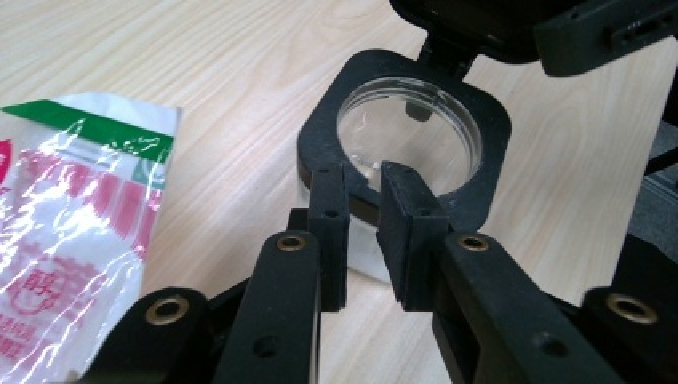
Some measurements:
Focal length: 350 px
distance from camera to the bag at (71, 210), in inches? Approx. 5.3 inches
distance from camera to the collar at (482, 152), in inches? Approx. 5.3 inches
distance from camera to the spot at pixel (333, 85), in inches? Approx. 5.3 inches
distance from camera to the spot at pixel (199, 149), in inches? Approx. 8.4 inches
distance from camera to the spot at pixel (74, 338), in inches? Approx. 4.8 inches
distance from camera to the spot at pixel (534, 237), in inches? Approx. 8.4 inches
